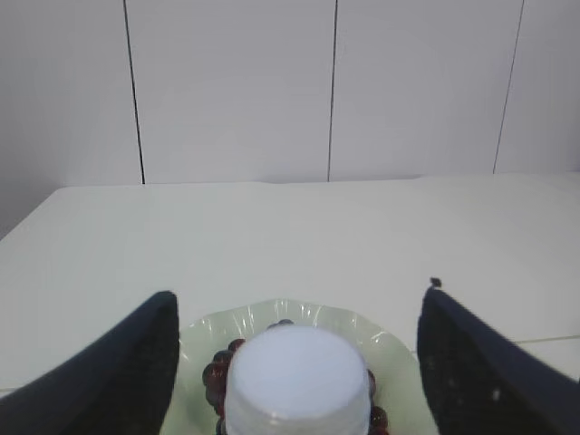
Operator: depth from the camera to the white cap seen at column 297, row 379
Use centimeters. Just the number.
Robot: 11.7
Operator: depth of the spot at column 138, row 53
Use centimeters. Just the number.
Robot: 84.0
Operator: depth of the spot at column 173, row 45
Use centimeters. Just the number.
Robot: 84.3
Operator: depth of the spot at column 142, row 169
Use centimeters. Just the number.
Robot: 92.1
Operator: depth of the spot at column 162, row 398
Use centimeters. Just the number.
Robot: 10.6
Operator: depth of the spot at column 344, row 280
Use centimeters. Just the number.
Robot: 57.0
